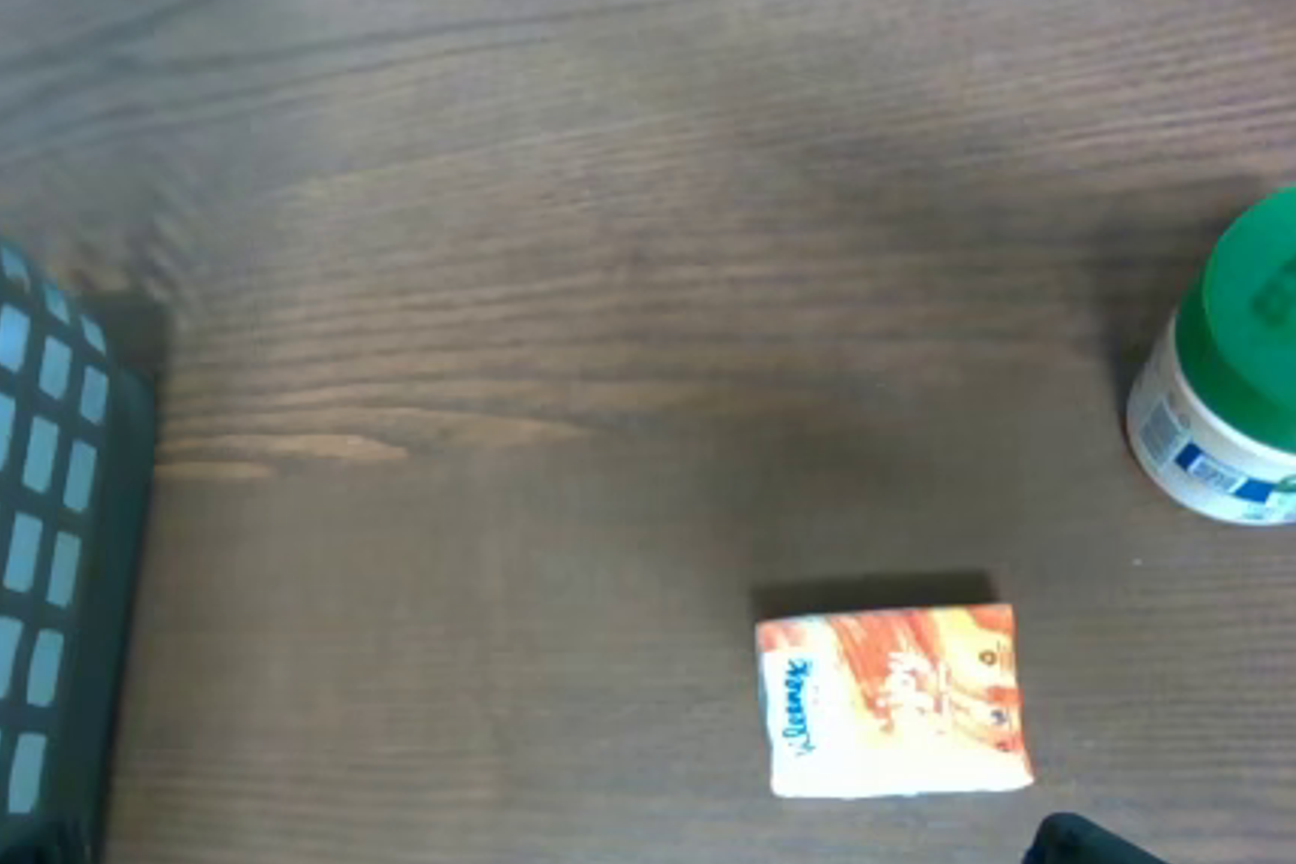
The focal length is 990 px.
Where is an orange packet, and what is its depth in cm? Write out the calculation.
Pixel: (892, 705)
Edges: (766, 710), (1020, 696)
Apparent span = √((1020 − 766)² + (710 − 696)²) = 254 px
Real span ≈ 7.0 cm
Depth = focal length × real span ÷ apparent span = 990 × 7.0 ÷ 254 = 27.3 cm
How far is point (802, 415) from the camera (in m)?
0.345
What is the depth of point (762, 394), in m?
0.352
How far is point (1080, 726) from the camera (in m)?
0.292
